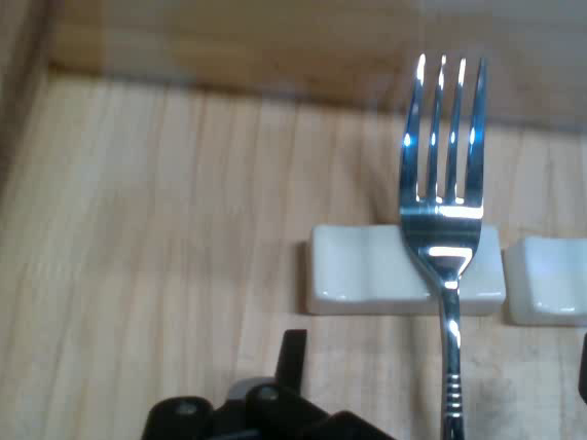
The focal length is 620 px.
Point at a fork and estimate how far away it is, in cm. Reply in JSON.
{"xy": [441, 226], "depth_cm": 23.7}
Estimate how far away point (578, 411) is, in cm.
23.8
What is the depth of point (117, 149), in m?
0.27
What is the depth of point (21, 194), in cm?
25.3
